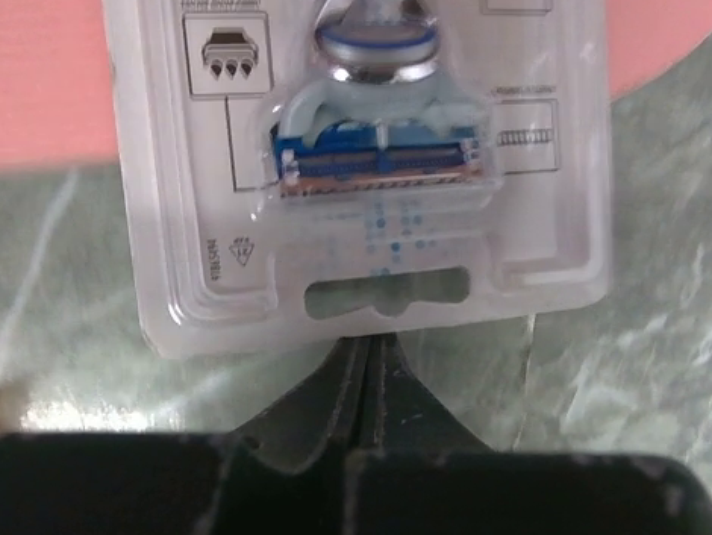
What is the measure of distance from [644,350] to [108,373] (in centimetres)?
14.9

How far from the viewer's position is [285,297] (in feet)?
0.39

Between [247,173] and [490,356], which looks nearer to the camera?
[247,173]

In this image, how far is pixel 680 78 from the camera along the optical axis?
0.555 ft

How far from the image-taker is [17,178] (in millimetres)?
141

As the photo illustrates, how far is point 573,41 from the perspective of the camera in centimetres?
12.5

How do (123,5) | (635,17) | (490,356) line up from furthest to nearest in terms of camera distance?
(490,356) → (635,17) → (123,5)

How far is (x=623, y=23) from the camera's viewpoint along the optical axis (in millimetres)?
134

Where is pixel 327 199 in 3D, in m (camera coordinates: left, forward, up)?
(0.005, 0.117, 0.013)

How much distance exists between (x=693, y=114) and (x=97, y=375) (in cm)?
18.0

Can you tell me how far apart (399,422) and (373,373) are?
0.074 ft

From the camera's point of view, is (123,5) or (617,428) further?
(617,428)

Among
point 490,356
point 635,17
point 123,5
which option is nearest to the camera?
point 123,5

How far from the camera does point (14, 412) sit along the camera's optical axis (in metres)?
0.14

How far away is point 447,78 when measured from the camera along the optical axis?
11.7cm

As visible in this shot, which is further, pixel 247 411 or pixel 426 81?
pixel 247 411

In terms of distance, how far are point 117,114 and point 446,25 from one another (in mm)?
66

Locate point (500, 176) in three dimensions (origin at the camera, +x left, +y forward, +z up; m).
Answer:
(-0.031, 0.124, 0.019)

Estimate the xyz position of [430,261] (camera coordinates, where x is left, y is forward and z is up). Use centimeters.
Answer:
(-1.6, 12.3, 0.1)

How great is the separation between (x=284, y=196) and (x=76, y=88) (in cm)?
4.4

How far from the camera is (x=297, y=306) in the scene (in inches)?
4.74

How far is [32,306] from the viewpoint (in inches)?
5.64

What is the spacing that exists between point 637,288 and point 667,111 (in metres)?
0.05
